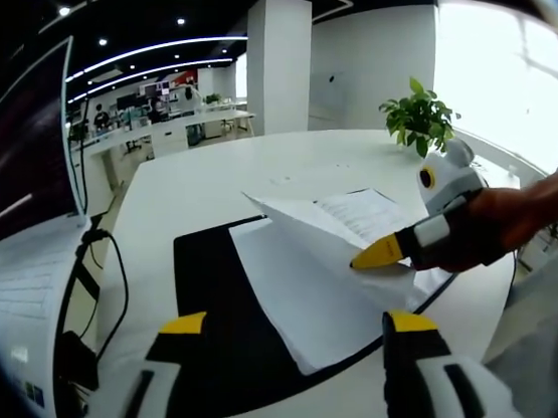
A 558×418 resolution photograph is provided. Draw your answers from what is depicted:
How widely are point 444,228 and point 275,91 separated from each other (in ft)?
9.556

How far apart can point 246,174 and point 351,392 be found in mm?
587

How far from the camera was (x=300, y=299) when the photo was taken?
0.254 m

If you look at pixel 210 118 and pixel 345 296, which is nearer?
pixel 345 296

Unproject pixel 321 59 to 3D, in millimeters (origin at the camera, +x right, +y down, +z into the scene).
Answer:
(662, -2594, 2944)

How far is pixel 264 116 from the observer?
105.82 inches

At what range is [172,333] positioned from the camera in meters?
0.075

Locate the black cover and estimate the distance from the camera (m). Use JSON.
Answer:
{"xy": [215, 300], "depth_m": 0.257}

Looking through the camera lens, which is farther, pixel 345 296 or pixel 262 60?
pixel 262 60

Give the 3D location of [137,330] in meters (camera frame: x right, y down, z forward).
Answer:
(-0.197, 0.158, 0.203)

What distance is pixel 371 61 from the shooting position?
2.219 meters

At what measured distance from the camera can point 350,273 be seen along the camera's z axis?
7.62 inches

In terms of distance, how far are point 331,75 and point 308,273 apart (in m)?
3.544

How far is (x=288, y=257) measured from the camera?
322mm

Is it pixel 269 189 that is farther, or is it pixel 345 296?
pixel 269 189

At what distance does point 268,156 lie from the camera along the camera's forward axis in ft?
2.551

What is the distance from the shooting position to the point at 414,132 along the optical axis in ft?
2.436

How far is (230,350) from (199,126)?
4.860m
